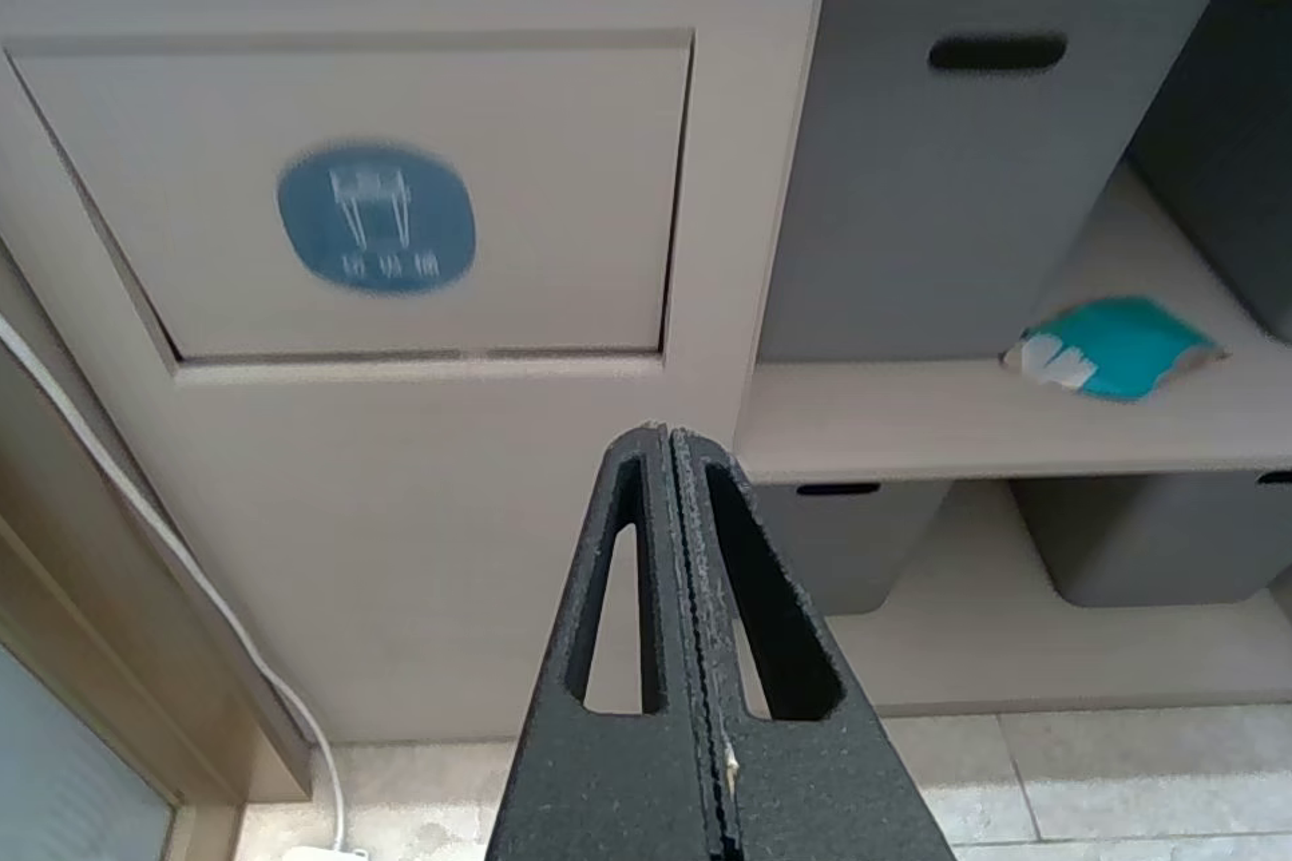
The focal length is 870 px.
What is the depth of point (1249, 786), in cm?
94.1
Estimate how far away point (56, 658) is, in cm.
62.0
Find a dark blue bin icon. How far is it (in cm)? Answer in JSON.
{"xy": [377, 218], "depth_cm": 46.0}
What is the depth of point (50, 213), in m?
0.439
